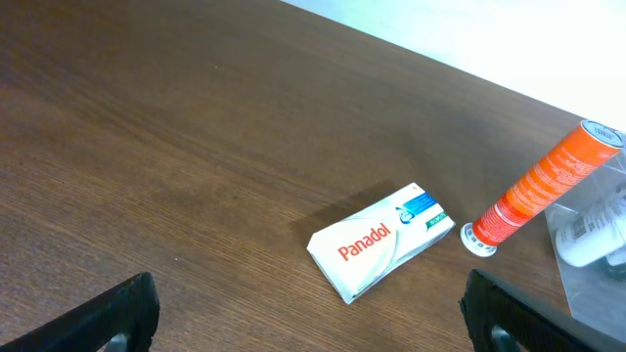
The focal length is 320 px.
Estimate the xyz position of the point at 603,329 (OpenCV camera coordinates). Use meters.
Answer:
(0.245, 0.129, 0.267)

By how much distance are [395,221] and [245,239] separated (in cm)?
11.9

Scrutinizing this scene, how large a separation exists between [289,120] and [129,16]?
274 millimetres

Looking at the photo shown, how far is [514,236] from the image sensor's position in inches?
12.45

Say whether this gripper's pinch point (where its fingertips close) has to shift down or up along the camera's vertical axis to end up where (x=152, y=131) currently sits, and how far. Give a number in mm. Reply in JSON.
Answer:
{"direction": "up", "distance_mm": 76}

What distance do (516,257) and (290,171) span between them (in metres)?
0.229

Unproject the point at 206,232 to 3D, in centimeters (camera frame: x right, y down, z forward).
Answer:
(-8.1, 4.2, 24.1)

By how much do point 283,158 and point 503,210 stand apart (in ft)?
0.648

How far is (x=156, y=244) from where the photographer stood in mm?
226

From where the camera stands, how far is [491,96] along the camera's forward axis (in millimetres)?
519

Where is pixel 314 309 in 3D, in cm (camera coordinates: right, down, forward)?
(0.1, 9.3, 22.2)

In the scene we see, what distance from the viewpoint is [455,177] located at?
1.170 ft

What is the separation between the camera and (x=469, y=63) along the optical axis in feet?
1.814

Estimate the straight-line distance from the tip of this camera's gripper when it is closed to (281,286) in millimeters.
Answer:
142

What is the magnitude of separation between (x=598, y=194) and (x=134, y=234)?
416 mm

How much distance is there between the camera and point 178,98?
335 mm

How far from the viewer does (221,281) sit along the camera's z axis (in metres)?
0.220

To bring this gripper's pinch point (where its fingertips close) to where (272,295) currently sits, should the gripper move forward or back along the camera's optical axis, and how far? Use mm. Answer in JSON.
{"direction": "forward", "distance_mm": 126}

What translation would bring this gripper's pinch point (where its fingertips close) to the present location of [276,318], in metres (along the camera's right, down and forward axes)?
(-0.024, 0.061, 0.117)

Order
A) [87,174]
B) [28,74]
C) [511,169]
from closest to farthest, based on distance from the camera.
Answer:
1. [87,174]
2. [28,74]
3. [511,169]

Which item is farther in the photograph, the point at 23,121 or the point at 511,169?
the point at 511,169

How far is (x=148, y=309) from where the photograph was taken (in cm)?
9.0

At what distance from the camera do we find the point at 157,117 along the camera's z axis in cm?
31.0

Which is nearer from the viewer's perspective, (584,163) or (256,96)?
(584,163)

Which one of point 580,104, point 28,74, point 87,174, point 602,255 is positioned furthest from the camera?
point 580,104

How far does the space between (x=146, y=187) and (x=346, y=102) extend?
254mm
